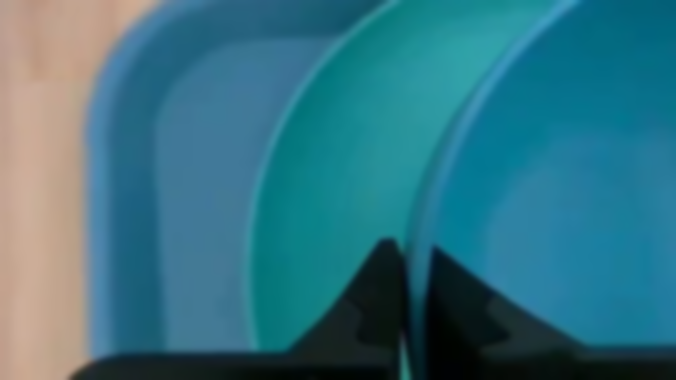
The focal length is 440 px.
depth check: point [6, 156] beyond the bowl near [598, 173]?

Yes

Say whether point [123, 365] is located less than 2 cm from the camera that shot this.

No

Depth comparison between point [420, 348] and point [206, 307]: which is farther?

Point [206, 307]

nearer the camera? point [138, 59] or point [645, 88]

Point [645, 88]

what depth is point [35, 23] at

20.1 cm

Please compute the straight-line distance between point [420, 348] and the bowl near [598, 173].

8.4 cm

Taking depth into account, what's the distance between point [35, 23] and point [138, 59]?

6.4 cm

